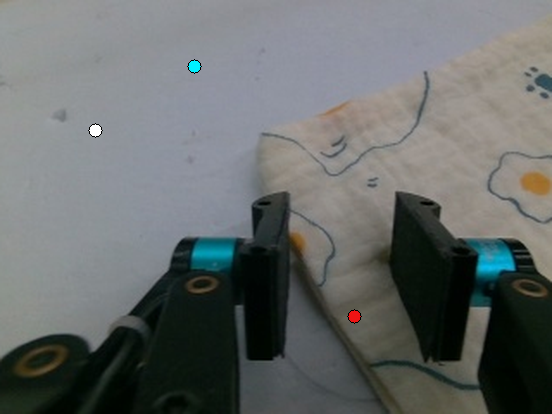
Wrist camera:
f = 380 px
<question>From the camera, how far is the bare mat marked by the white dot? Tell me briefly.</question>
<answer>About 14.8 centimeters from the camera.</answer>
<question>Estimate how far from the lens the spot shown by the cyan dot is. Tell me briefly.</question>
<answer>16.3 centimeters.</answer>
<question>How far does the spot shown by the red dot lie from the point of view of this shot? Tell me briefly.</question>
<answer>It's about 9.7 centimeters away.</answer>
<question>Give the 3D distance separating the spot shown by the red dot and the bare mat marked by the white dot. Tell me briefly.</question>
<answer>Straight line: 11.8 centimeters.</answer>
